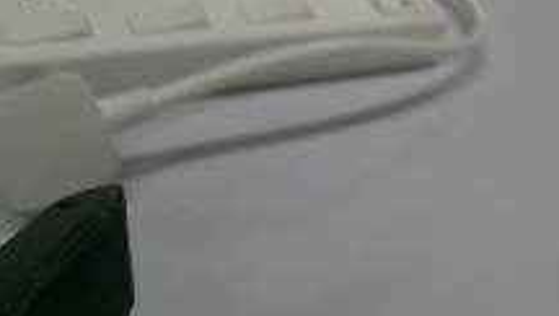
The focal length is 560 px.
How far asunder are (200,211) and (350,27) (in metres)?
0.100

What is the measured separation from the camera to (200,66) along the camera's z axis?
217 mm

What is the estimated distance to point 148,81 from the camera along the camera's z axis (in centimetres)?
21.3

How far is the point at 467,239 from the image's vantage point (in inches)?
7.65

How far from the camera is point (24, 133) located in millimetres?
166

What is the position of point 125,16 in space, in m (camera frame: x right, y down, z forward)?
(-0.058, -0.053, 0.217)

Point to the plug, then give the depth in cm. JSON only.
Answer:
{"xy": [40, 138], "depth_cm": 16.8}

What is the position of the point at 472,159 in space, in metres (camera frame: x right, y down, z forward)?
(0.078, 0.001, 0.223)

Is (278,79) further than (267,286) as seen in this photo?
Yes

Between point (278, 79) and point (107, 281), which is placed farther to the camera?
point (278, 79)

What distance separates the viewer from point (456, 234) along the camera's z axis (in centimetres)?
19.6

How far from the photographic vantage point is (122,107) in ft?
0.595

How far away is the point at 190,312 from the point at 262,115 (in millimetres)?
90

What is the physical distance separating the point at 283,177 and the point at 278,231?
0.024m

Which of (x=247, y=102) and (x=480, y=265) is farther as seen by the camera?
(x=247, y=102)

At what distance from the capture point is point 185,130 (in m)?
0.215

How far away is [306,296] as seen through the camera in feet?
0.563

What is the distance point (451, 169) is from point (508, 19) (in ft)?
0.422
